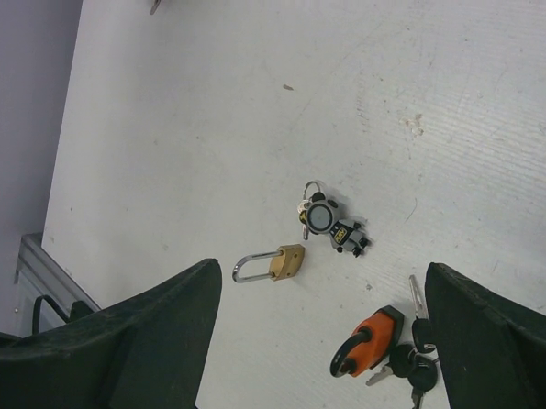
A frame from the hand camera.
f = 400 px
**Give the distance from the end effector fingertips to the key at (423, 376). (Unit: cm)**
17.8

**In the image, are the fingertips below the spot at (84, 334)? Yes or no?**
No.

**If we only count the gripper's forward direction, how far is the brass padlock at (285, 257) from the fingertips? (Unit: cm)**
10.4

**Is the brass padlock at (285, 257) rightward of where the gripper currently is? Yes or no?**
No.

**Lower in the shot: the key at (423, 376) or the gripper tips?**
The key at (423, 376).

